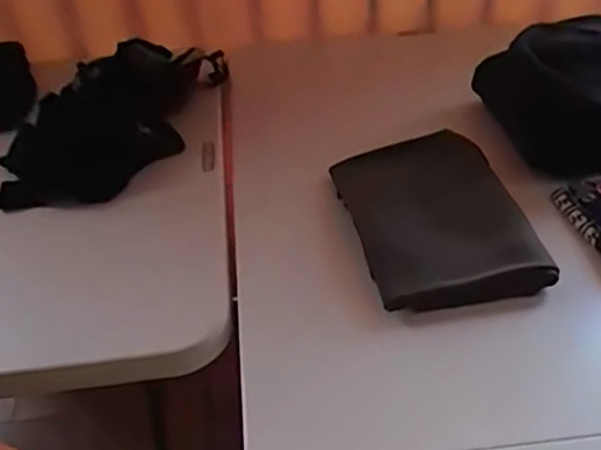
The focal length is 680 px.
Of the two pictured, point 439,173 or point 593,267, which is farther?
point 439,173

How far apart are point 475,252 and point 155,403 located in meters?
0.771

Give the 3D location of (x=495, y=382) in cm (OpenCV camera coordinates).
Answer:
(21.2, 17.2, 73.5)

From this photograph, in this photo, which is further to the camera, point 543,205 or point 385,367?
point 543,205

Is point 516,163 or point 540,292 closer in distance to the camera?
point 540,292

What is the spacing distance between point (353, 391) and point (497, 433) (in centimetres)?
16.4

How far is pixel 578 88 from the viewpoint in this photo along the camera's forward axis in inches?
36.92

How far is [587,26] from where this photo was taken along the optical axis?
1.019m

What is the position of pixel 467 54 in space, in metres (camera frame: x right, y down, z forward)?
(0.341, -0.349, 1.379)

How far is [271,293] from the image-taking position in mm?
938

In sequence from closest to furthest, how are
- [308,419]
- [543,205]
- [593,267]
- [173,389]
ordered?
[308,419], [593,267], [543,205], [173,389]

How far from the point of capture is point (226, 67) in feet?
3.967

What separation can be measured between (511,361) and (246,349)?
0.331 meters

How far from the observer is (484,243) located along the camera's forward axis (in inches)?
33.77

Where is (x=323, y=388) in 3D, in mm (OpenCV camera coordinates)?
(28, 194, 802)

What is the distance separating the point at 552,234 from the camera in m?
0.906

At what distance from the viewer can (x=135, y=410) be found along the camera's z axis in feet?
4.435

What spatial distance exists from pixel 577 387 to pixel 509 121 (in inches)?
18.55

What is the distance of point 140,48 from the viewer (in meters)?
1.146

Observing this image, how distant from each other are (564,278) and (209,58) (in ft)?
2.283

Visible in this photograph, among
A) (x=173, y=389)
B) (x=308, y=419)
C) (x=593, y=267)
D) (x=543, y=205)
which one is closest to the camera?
(x=308, y=419)

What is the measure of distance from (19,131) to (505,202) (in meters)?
0.748

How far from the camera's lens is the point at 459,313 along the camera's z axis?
0.819 metres
